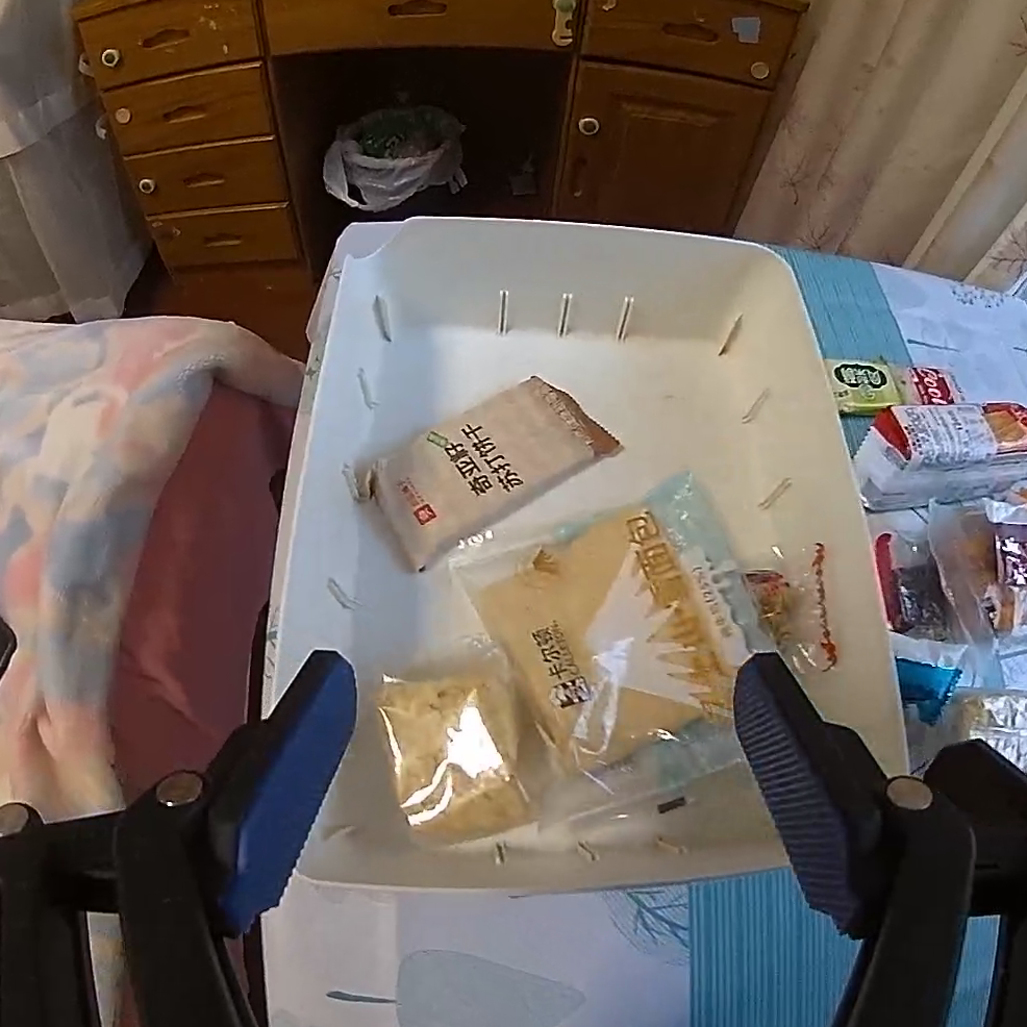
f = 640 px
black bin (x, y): Not in this picture
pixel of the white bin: (840, 459)
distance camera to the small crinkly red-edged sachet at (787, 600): 10.9 inches
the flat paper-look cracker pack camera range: 12.6 inches
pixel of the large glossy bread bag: (626, 626)
